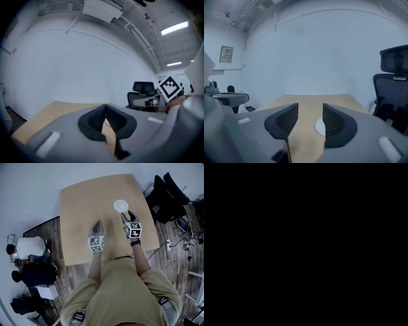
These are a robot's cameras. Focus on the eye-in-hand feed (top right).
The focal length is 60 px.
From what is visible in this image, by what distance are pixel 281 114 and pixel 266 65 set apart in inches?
51.33

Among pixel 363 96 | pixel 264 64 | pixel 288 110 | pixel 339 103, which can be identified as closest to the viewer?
pixel 288 110

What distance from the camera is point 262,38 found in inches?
41.99

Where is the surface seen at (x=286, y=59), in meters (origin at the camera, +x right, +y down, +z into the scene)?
(-0.317, -0.352, 0.876)

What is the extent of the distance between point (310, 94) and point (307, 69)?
1.128 ft

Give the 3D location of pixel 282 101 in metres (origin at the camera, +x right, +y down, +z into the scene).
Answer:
(-0.292, 0.252, 0.687)

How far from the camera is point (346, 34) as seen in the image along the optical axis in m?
0.540

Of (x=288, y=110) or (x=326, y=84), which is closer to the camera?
(x=288, y=110)

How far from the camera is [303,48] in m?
0.767

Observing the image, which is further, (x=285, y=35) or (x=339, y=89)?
(x=285, y=35)

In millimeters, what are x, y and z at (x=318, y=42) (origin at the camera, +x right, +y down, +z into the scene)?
(165, -535, 686)

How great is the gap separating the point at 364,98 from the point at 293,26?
1.613m

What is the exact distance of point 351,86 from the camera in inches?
24.14

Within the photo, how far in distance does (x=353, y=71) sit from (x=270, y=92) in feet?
4.728

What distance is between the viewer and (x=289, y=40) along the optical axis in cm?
82.7

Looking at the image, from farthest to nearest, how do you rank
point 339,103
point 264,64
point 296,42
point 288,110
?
point 264,64, point 296,42, point 339,103, point 288,110

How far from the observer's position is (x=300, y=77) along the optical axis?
826 mm

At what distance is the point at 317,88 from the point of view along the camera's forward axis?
2.502 ft

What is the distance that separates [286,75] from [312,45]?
1.974ft

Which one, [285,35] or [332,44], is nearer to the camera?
[332,44]

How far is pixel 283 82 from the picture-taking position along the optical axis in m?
0.934

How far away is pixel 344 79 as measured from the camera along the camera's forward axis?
63.6 cm

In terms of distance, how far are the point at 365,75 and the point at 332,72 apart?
18.02 inches
